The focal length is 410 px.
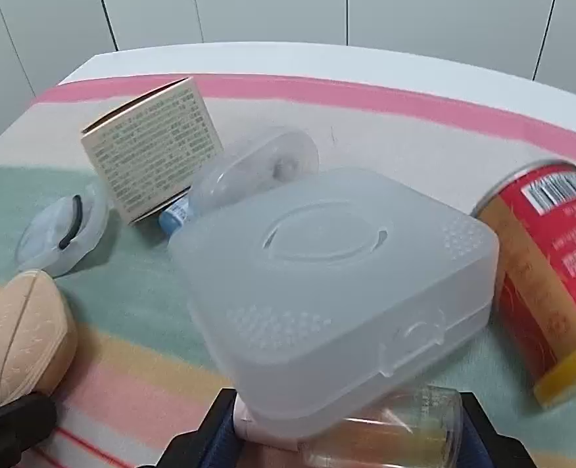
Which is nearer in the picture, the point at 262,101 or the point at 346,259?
the point at 346,259

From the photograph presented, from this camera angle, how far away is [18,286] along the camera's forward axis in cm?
13.9

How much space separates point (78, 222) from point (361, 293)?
0.14 m

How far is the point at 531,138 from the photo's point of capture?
7.87 inches

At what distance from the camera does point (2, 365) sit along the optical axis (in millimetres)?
118

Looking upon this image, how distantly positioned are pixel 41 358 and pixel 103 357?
1.03 inches

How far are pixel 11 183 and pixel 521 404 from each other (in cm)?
31.3

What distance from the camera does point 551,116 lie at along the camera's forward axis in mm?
215

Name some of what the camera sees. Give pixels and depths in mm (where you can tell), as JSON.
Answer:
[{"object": "small clear bottle", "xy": [386, 438]}, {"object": "translucent plastic box", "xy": [340, 281], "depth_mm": 94}]

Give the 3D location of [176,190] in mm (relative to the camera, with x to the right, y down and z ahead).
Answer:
(-46, -18, 162)

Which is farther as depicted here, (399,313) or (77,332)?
(77,332)

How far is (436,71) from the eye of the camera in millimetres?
257

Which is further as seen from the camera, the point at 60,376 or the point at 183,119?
the point at 183,119

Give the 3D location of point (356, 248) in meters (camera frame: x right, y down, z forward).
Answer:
(0.017, 0.003, 0.103)

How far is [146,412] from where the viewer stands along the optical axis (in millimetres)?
124

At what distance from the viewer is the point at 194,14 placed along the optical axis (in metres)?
1.08

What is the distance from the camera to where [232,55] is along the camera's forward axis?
0.30 metres

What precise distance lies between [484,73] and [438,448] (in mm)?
264
